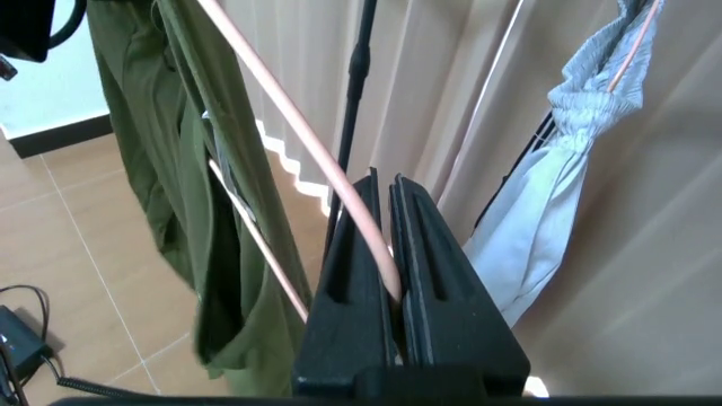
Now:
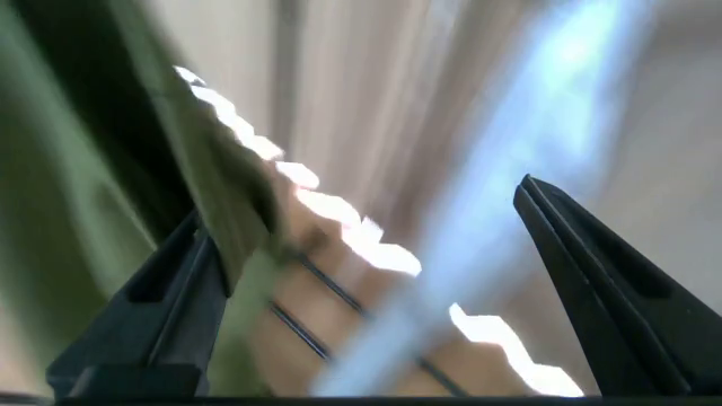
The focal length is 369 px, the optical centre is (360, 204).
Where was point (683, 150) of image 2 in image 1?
[703, 229]
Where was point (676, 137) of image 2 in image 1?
[695, 216]
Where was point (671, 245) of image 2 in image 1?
[701, 316]
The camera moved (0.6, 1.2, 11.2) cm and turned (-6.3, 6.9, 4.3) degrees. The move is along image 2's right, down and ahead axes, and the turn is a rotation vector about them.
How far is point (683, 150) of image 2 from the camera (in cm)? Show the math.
In image 1: (703, 229)
Lens distortion: small
Without the rotation = (703, 229) rotated by (6.3, -6.9, -4.3) degrees = (628, 166)
Disparity in x = 628 - 683 = -55 px
Pixels from centre = 628 - 360 = 268 px
Depth = (focal length × move right - pixels from centre × move ahead) / disparity = (369 × 0.6 - 268 × 11.2) / (-55) = (221.4 - 3001.6) / (-55) = -2780.2 / (-55) = 50.5 cm
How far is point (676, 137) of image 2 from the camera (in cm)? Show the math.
In image 1: (695, 216)
Lens distortion: small
Without the rotation = (695, 216) rotated by (6.3, -6.9, -4.3) degrees = (622, 155)
Disparity in x = 622 - 676 = -54 px
Pixels from centre = 622 - 360 = 262 px
Depth = (focal length × move right - pixels from centre × move ahead) / disparity = (369 × 0.6 - 262 × 11.2) / (-54) = (221.4 - 2934.4) / (-54) = -2713 / (-54) = 50.2 cm
